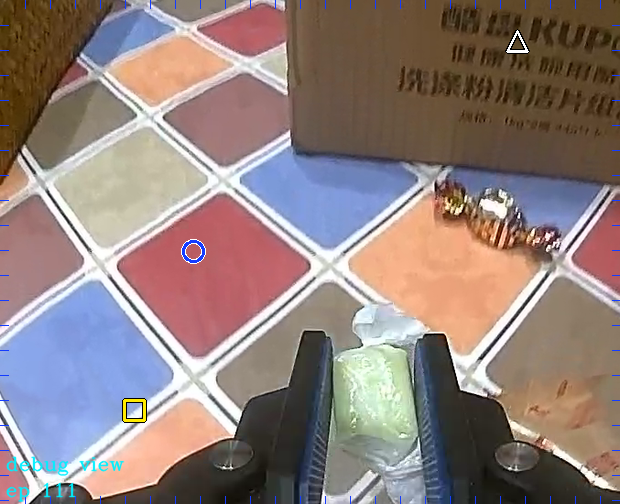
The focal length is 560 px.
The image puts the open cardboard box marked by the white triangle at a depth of 21 centimeters.
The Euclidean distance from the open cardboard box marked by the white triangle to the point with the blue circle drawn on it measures 17 centimeters.
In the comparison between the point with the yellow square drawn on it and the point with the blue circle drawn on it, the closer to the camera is the point with the yellow square drawn on it.
